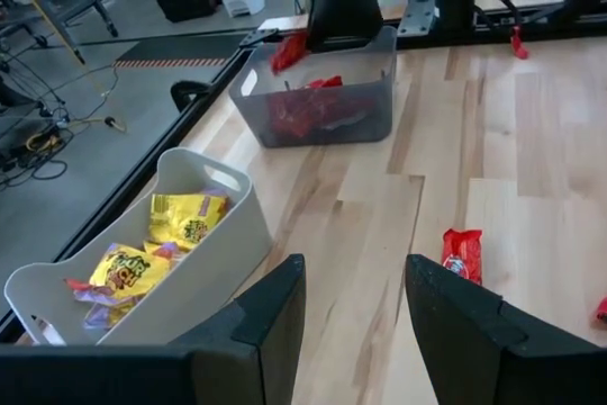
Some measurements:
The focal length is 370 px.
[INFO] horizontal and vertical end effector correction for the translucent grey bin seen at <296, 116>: Left 4cm, up 1cm.
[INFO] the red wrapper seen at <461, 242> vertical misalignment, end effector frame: Down 8cm.
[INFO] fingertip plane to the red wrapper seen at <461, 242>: 18cm.
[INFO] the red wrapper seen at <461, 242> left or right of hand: Right.
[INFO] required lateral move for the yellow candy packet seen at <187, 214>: Left.
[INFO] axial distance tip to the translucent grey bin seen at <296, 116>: 34cm.
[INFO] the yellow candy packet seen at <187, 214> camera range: 36cm.
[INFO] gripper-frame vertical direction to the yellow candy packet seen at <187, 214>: Down.
